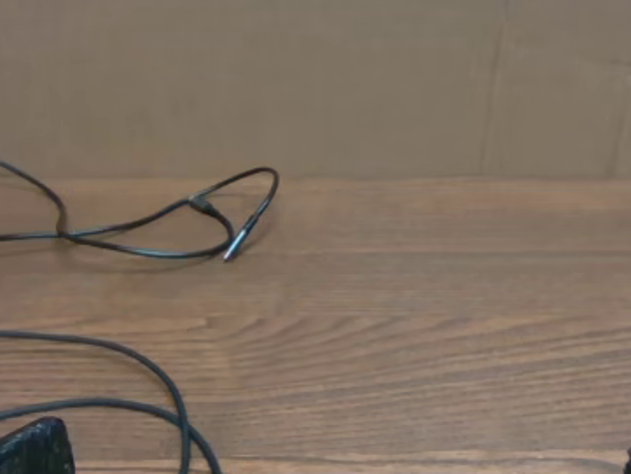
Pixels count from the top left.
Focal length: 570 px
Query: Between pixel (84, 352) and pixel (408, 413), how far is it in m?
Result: 0.212 metres
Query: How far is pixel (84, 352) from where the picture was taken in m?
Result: 0.378 metres
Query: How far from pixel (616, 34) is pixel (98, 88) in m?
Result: 0.522 metres
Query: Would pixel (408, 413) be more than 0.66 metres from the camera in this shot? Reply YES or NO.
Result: NO
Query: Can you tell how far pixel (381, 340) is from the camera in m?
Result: 0.380 metres
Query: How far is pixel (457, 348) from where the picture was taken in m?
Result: 0.368 metres
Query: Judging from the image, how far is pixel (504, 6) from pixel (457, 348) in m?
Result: 0.355 metres
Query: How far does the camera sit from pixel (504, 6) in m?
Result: 0.541 metres
